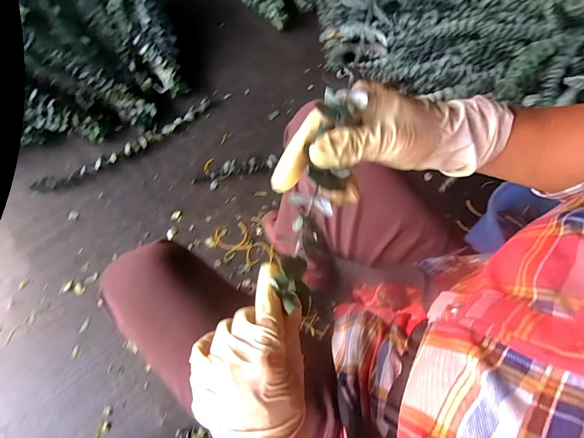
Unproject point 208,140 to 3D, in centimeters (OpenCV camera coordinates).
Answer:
(-23.7, -22.2, 93.0)

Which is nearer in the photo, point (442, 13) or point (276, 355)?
point (276, 355)

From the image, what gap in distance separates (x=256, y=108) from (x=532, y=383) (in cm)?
97.9

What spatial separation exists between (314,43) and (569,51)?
687mm

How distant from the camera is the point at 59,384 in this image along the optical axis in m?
0.688

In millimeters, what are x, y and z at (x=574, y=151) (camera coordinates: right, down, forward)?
(231, -56, 270)

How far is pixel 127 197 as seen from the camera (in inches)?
33.50

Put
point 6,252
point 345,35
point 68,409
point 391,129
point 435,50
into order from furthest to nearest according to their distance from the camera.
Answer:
point 345,35
point 435,50
point 6,252
point 68,409
point 391,129

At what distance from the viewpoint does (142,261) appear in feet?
1.035

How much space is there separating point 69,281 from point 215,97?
2.068ft

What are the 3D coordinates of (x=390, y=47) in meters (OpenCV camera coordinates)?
(0.292, -0.507, 0.977)

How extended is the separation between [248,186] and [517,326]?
29.65 inches

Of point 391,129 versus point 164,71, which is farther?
point 164,71

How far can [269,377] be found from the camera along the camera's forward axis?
221 mm

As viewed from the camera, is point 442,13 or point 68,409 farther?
point 442,13

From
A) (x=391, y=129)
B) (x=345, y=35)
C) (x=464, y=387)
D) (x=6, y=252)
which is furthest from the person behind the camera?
(x=345, y=35)

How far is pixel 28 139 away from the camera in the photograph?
2.881 ft

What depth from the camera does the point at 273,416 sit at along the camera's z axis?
22.1 cm

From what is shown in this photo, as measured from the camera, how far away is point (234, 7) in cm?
115.7

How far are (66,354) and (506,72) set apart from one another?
1240mm

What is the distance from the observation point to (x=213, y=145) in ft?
3.043

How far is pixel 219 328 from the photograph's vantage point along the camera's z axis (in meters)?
0.263

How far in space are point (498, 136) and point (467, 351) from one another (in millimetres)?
166
